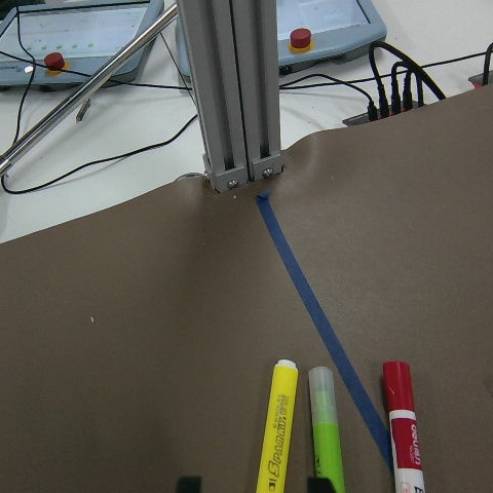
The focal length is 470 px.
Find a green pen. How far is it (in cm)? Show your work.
Position in the image: (320, 377)
Edges: (314, 431), (338, 429)
Span in the image = √((338 − 314)² + (431 − 429)²) = 24 px
Actual span ≈ 1.5 cm
Depth = focal length × actual span ÷ span in the image = 470 × 1.5 ÷ 24 = 29.4 cm
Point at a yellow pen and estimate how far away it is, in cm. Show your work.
Position in the image: (272, 467)
Edges: (265, 425), (291, 428)
Span in the image = √((291 − 265)² + (428 − 425)²) = 26 px
Actual span ≈ 1.6 cm
Depth = focal length × actual span ÷ span in the image = 470 × 1.6 ÷ 26 = 28.9 cm
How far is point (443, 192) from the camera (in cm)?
39.3
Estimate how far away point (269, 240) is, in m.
0.39
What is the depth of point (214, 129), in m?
0.37
